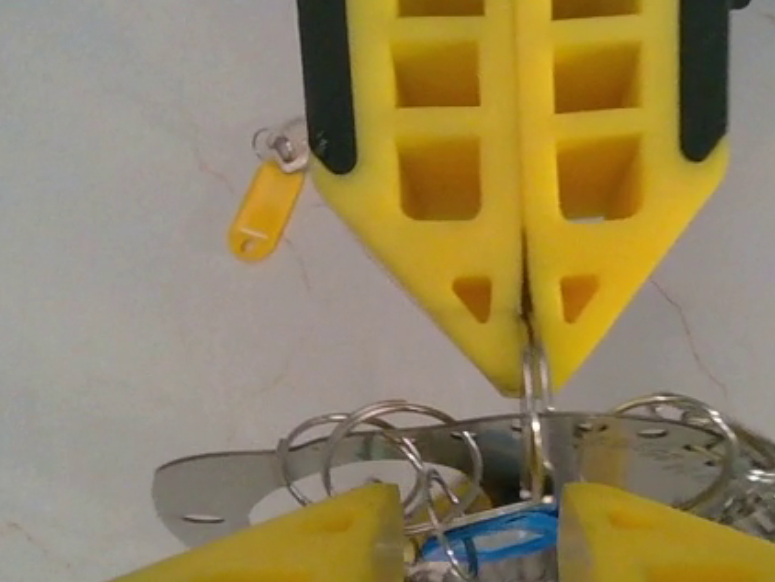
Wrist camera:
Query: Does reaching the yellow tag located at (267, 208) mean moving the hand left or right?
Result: left
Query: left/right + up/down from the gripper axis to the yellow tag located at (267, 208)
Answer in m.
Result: left by 0.089 m; down by 0.044 m
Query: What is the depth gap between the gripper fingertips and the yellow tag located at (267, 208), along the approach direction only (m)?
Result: 0.214 m
